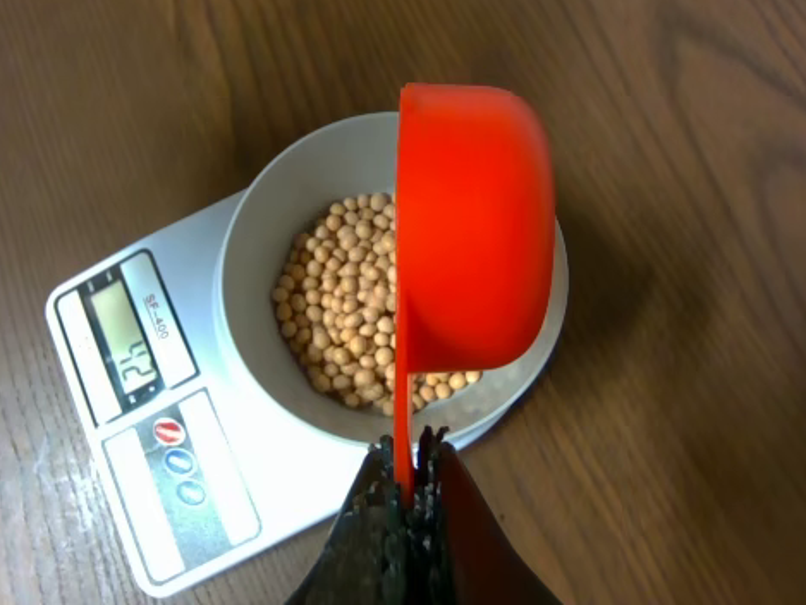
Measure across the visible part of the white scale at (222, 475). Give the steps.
Real size ≈ 15.2 cm
Edge pixels: (123, 249), (267, 547)
Size in the image = √((267 − 123)² + (547 − 249)²) = 331 px
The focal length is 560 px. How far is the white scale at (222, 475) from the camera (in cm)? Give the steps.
Distance from the camera = focal length × real size ÷ size in the image = 560 × 15.2 ÷ 331 = 25.7 cm
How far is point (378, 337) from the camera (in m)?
0.22
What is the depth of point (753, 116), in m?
0.29
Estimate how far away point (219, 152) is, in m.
0.30
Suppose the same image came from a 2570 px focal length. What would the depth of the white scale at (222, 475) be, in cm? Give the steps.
Distance from the camera = focal length × real size ÷ size in the image = 2570 × 15.2 ÷ 331 = 118.0 cm
